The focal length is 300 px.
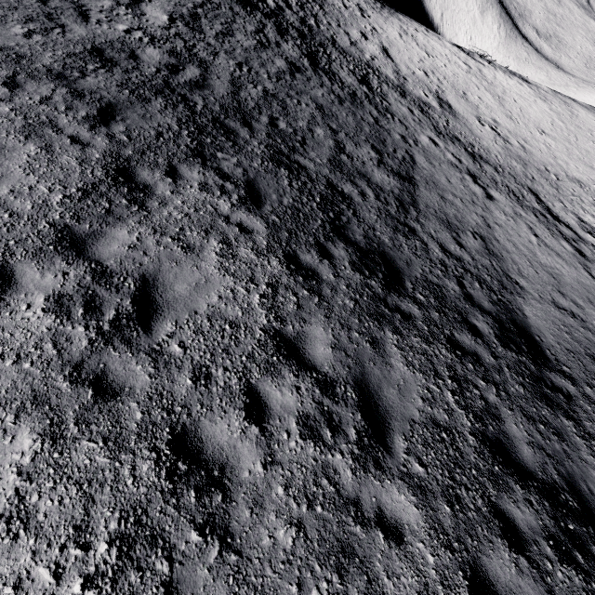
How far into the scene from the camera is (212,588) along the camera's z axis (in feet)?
9.89

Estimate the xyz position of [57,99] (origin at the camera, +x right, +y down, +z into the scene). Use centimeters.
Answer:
(-577, -474, 714)

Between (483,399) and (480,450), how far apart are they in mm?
1150

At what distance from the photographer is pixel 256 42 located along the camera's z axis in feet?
47.4

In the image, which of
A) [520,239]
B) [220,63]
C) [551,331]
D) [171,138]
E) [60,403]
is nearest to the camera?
[60,403]

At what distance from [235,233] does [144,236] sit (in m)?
1.79

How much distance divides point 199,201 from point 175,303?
116 inches

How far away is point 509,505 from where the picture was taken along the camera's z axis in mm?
4609

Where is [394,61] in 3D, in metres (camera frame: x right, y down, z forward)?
(7.08, -17.17, 21.67)

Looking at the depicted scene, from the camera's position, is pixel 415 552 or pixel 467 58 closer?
pixel 415 552

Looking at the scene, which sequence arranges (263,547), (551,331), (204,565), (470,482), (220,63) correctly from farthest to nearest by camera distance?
(220,63), (551,331), (470,482), (263,547), (204,565)

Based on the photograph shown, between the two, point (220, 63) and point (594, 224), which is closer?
point (220, 63)

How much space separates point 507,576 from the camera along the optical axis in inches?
154

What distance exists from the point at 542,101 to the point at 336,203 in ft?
99.3

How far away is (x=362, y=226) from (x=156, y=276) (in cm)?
588

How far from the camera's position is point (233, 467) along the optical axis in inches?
149

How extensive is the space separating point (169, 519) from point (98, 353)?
2.31 m

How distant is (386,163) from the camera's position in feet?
40.6

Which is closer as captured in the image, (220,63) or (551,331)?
(551,331)

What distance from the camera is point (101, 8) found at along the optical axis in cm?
1063

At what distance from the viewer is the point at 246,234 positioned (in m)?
6.61

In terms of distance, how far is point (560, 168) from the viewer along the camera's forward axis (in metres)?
20.3

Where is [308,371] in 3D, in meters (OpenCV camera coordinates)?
(0.18, 1.24, 4.99)
